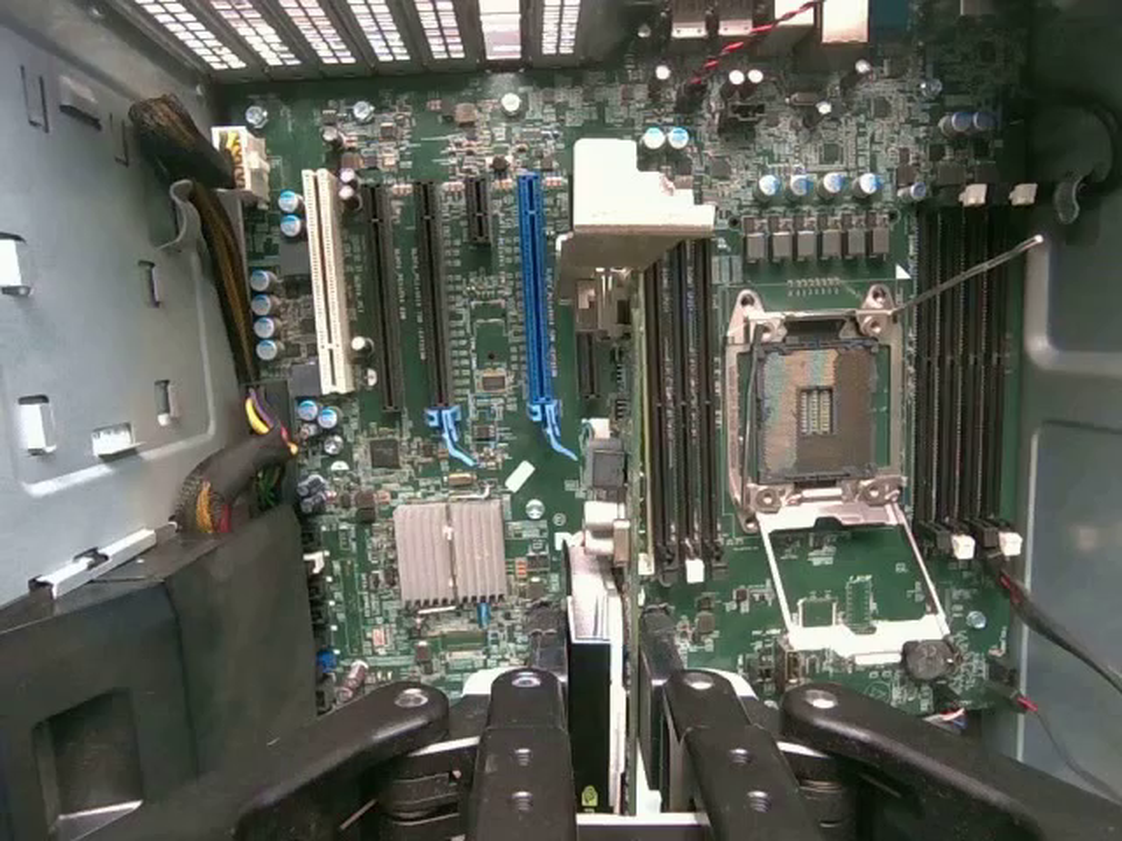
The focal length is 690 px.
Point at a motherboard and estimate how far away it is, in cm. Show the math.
Location: (730, 419)
Endpoints: (288, 385), (1018, 353)
Size in the image = √((1018 - 288)² + (385 - 353)²) = 731 px
Physical size ≈ 31.0 cm
Depth = focal length · physical size / size in the image = 690 · 31.0 / 731 = 29.3 cm
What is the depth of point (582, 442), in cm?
29.3
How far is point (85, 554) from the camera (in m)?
0.180
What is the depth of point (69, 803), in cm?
16.5
